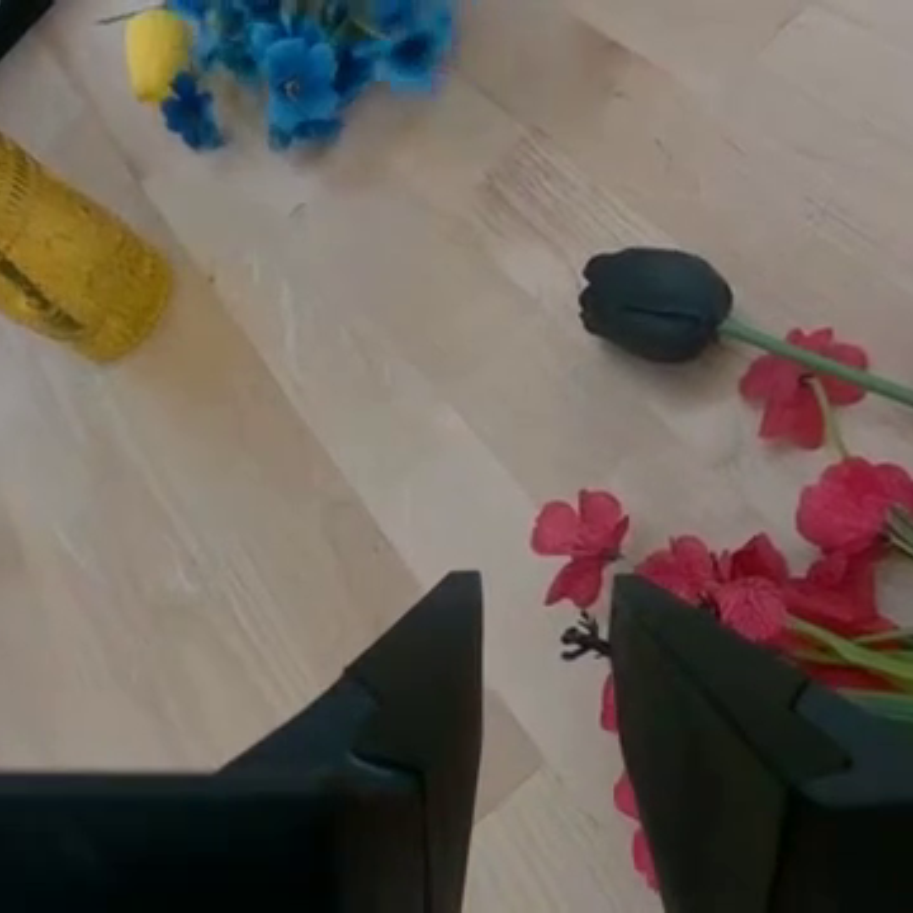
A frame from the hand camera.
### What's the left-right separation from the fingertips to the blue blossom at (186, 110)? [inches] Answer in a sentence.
The off-center distance of the blue blossom at (186, 110) from the gripper centerline is 6.0 in to the left.

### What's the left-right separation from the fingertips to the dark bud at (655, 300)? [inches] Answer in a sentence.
The off-center distance of the dark bud at (655, 300) from the gripper centerline is 1.7 in to the right.

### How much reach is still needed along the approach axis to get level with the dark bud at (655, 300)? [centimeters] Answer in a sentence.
The dark bud at (655, 300) lies ahead of the gripper tips, along the gripper axis, by 14.8 cm.

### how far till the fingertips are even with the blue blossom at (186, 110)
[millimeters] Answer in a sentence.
Looking down the gripper's axis, the fingertips are behind the blue blossom at (186, 110) by 336 mm.

